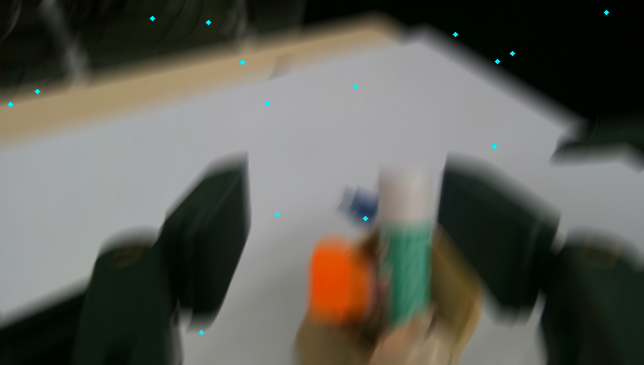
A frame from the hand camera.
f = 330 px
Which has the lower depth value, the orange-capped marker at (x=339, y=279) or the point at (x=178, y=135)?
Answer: orange-capped marker at (x=339, y=279)
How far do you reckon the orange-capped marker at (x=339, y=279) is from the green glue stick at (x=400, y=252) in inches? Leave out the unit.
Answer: 2.0
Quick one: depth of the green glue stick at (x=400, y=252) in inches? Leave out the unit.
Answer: 5.9
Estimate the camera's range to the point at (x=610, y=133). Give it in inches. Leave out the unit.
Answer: 6.3
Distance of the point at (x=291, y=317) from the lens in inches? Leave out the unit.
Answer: 8.4
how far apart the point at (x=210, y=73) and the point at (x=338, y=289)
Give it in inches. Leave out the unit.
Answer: 14.6
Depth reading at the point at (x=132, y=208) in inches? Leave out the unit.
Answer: 9.7
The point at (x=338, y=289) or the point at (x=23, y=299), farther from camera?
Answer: point at (x=23, y=299)
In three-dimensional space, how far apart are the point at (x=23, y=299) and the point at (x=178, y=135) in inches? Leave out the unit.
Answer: 6.3
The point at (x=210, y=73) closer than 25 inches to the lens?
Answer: Yep
